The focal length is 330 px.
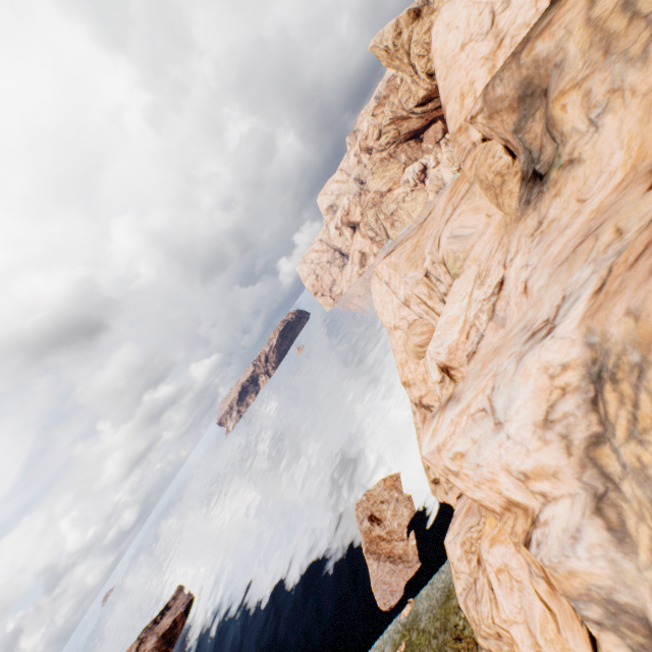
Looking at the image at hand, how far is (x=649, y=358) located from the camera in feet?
12.9

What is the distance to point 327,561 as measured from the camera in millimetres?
44625

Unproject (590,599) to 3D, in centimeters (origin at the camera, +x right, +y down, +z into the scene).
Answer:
(421, 436, 519)

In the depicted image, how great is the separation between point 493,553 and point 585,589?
14.0 m

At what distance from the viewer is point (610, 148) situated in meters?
8.55

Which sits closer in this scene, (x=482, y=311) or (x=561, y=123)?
(x=561, y=123)

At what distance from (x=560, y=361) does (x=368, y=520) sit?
1580 inches

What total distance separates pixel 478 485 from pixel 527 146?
12716mm

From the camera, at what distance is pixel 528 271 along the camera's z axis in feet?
34.2

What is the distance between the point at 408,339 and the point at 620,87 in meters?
25.7

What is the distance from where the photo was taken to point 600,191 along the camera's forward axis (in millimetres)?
8617

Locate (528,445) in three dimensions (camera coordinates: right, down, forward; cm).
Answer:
(395, 234, 638)

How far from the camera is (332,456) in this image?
206ft

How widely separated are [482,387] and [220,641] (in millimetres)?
75572

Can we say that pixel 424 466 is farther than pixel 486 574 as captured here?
Yes

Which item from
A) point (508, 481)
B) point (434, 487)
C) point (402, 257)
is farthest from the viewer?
point (434, 487)

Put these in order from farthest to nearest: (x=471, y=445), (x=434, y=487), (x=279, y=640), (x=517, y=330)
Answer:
1. (x=279, y=640)
2. (x=434, y=487)
3. (x=517, y=330)
4. (x=471, y=445)

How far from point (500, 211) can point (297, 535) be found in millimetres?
59175

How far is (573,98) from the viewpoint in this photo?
31.6 ft

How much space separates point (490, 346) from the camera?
13.5m

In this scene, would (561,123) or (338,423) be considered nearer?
(561,123)

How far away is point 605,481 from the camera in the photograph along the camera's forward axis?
4961mm

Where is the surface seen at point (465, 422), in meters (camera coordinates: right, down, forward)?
(3.53, 2.44, 8.27)
